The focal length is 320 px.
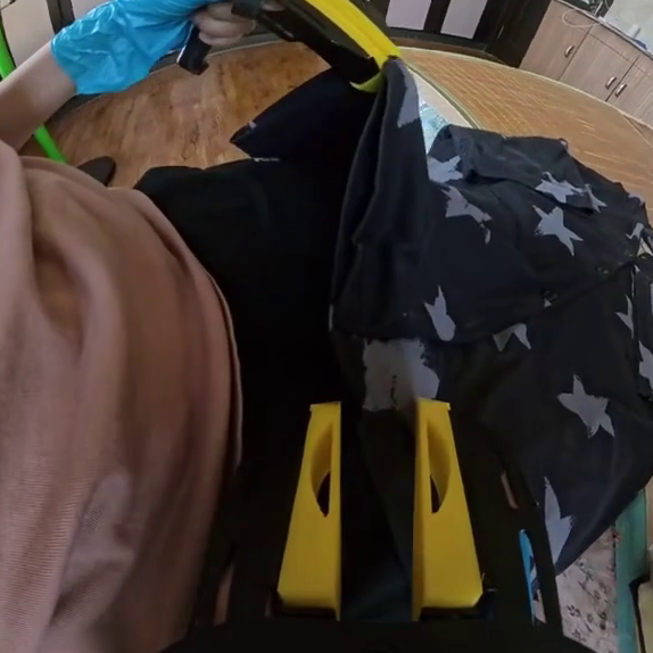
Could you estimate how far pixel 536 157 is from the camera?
1.428 ft

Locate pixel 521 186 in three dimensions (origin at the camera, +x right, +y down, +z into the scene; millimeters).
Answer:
(260, -215, 386)

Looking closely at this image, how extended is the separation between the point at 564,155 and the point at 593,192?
0.086 m

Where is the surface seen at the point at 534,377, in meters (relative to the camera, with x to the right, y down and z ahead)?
(0.204, 0.041, 0.268)

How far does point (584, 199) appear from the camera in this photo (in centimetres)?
37.0

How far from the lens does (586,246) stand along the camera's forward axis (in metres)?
0.348

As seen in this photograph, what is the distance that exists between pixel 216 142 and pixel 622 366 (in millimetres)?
1702

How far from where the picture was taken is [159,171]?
0.867 feet

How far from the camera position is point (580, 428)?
0.233 meters

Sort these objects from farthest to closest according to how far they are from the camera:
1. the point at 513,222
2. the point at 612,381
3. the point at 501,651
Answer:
the point at 513,222, the point at 612,381, the point at 501,651

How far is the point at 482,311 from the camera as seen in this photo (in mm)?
288

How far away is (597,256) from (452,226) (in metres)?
0.248

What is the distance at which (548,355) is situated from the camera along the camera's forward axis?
28.3 cm

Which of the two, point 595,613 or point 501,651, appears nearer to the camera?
point 501,651

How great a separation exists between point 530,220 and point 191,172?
0.387 meters

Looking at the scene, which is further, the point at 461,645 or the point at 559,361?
the point at 559,361

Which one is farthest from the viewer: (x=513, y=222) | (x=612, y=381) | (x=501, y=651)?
(x=513, y=222)

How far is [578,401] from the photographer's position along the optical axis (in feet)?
0.843

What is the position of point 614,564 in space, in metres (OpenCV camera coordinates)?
(0.417, 0.322, 0.241)

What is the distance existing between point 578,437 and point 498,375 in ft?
0.342

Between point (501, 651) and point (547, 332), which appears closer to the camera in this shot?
point (501, 651)

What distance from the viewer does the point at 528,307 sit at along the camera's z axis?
0.301m

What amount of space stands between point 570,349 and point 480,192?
0.732 feet
